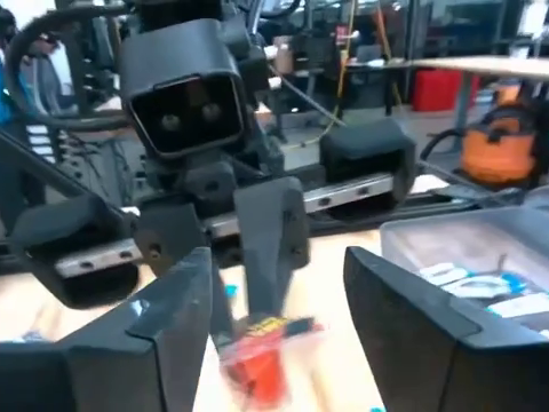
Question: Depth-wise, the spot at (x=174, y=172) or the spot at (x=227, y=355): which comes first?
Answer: the spot at (x=227, y=355)

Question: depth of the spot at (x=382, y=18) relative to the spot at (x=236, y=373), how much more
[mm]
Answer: about 3745 millimeters

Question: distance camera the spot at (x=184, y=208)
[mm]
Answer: about 154 millimeters

